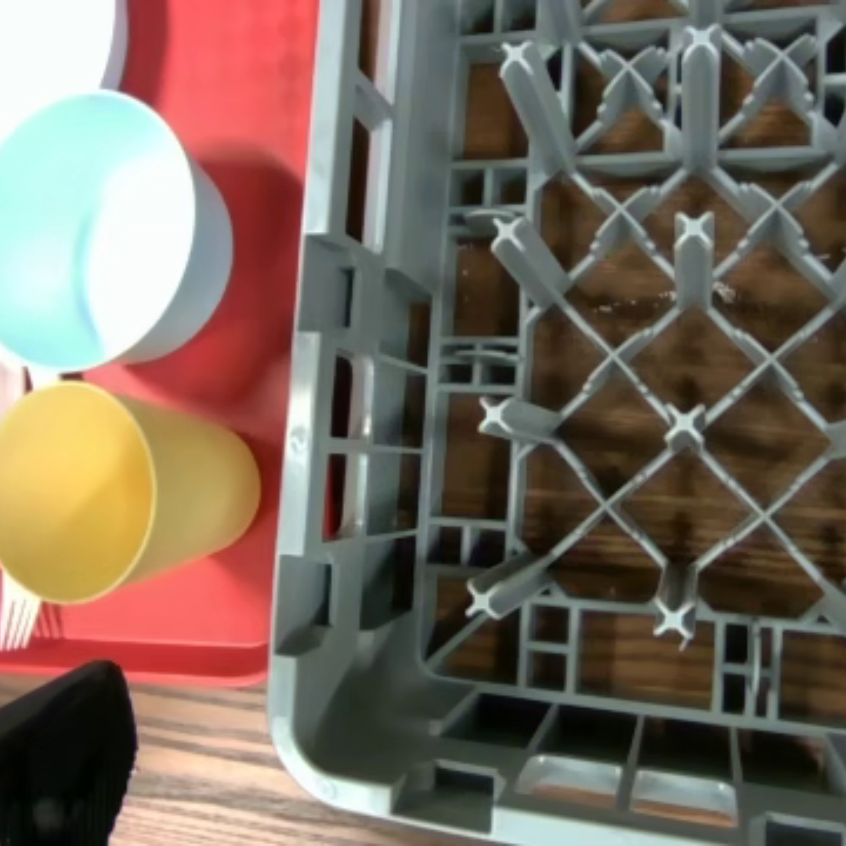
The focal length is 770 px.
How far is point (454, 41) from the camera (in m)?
0.312
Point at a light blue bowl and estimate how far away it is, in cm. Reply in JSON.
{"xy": [97, 224], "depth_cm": 36.7}
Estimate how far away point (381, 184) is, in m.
0.266
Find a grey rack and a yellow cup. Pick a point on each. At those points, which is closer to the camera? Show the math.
Grey rack: at (511, 760), depth ≈ 23.5 cm
Yellow cup: at (118, 480), depth ≈ 31.7 cm
Depths: 23.5 < 31.7
Closer to the camera: grey rack
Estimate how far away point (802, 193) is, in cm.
28.1
